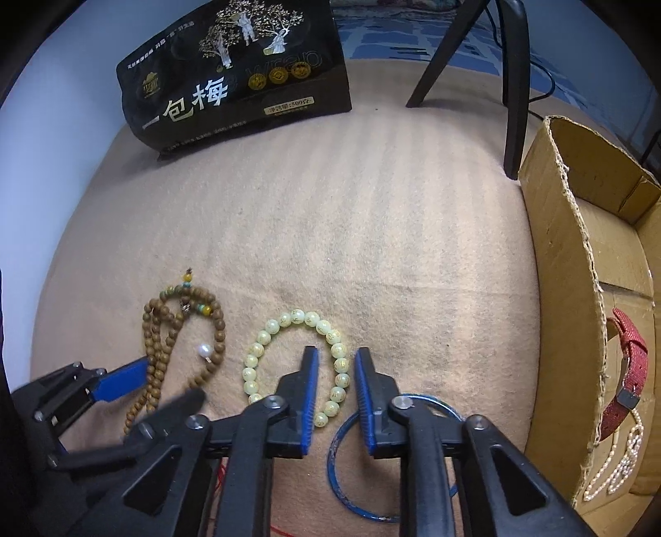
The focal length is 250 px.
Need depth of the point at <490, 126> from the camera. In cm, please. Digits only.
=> 16.9
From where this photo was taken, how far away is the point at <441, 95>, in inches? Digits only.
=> 7.7
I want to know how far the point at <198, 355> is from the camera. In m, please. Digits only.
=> 0.136
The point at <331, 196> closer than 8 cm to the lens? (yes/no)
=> No
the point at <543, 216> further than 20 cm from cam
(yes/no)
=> No
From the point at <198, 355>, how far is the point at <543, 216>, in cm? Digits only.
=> 21.9
